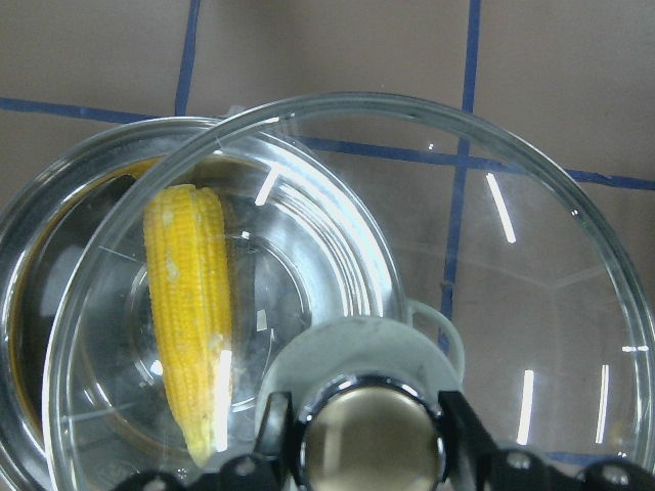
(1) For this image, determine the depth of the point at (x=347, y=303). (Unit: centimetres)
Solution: It's about 30.4 cm away.
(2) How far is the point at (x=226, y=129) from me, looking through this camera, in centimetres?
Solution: Estimated at 19.3 cm.
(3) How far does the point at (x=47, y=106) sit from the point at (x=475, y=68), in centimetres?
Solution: Approximately 35.9 cm.
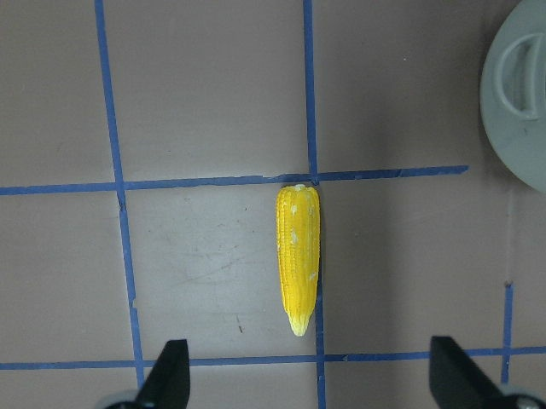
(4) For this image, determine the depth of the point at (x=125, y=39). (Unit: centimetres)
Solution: It's about 45.5 cm away.
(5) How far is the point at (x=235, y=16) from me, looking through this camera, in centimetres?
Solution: Estimated at 44.8 cm.
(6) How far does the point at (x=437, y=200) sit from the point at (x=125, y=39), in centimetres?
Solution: Approximately 41.3 cm.
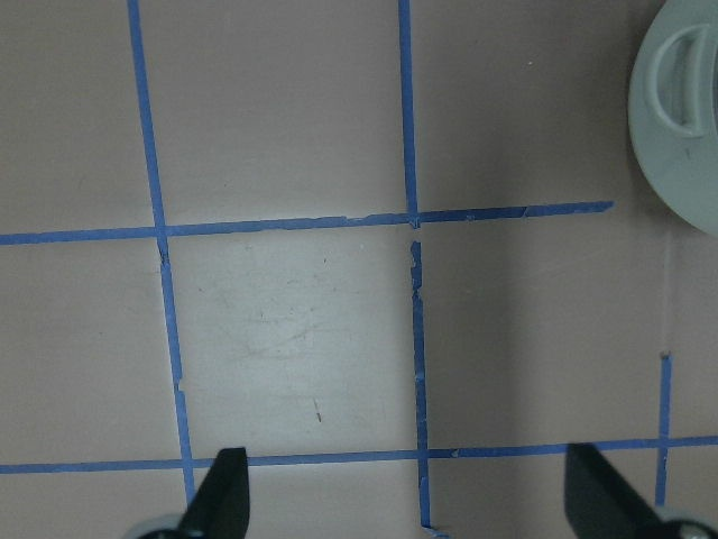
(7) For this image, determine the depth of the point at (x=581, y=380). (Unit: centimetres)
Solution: It's about 50.6 cm away.
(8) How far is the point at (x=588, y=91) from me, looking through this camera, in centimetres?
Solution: Estimated at 46.0 cm.
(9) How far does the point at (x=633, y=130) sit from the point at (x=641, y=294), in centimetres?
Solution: Approximately 15.7 cm.
